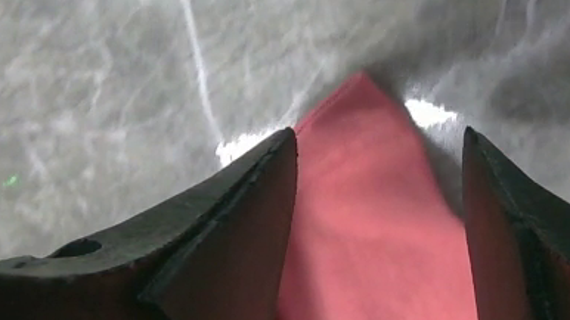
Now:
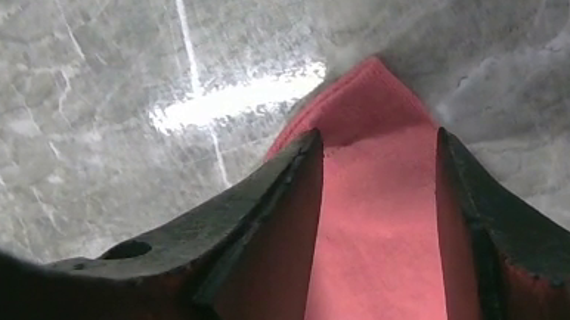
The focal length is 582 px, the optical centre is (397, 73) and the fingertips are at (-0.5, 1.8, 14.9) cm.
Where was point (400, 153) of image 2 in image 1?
[384, 157]
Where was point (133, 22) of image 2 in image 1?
[152, 32]
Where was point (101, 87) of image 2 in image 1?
[126, 90]
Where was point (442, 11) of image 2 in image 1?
[411, 21]
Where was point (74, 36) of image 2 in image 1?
[105, 44]
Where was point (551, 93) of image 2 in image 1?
[516, 99]
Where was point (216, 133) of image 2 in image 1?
[221, 134]
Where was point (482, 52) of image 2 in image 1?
[449, 59]
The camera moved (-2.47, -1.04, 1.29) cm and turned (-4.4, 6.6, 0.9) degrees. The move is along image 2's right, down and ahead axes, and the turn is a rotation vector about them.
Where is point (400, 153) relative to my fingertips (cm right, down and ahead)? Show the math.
Match in image 1: (384, 157)
Lens distortion: small
Without the rotation = (384, 157) rotated by (4.4, -6.6, -0.9) degrees = (318, 113)
Shift in x = 318 - 400 = -82 px
Pixels from centre = 318 - 397 = -79 px
Depth = (focal length * move right - pixels from centre * move ahead) / shift = (582 * (-2.47) - (-79) * 1.29) / (-82) = (-1437.54 - (-101.91)) / (-82) = -1335.63 / (-82) = 16.3 cm
Right of the camera = (x - centre x) * depth / focal length = (400 - 397) * 16.3 / 582 = 0.1 cm
Down from the camera = (y - centre y) * depth / focal length = (153 - 73) * 16.3 / 582 = 2.2 cm
From the fingertips = (right, down, depth) - fingertips = (0.1, 2.2, 16.3) - (-0.5, 1.8, 14.9) = (0.6, 0.4, 1.4) cm
Is that point where the fingertips would close? maybe
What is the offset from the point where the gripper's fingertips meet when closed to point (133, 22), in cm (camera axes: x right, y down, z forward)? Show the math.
Match in image 1: (152, 32)
Lens distortion: small
Without the rotation = (152, 32) rotated by (4.4, -6.6, -0.9) degrees = (65, -12)
Shift in x = 65 - 133 = -68 px
Pixels from centre = 65 - 397 = -332 px
Depth = (focal length * move right - pixels from centre * move ahead) / shift = (582 * (-2.47) - (-332) * 1.29) / (-68) = (-1437.54 - (-428.28)) / (-68) = -1009.26 / (-68) = 14.8 cm
Right of the camera = (x - centre x) * depth / focal length = (133 - 397) * 14.8 / 582 = -6.7 cm
Down from the camera = (y - centre y) * depth / focal length = (22 - 73) * 14.8 / 582 = -1.3 cm
From the fingertips = (right, down, depth) - fingertips = (-6.7, -1.3, 14.8) - (-0.5, 1.8, 14.9) = (-6.2, -3.1, -0.1) cm
Is that point where the fingertips would close? no
